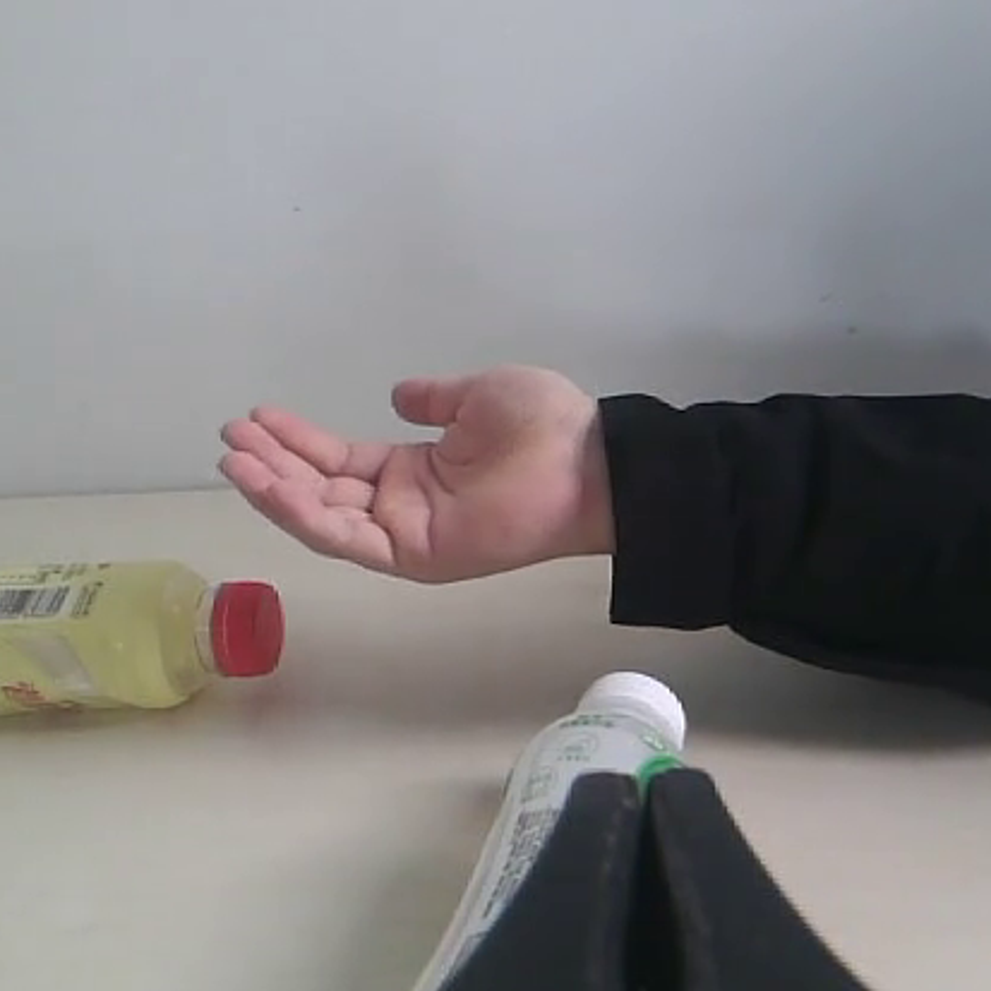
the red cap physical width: 1.2 inches.
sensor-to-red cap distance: 19.6 inches.
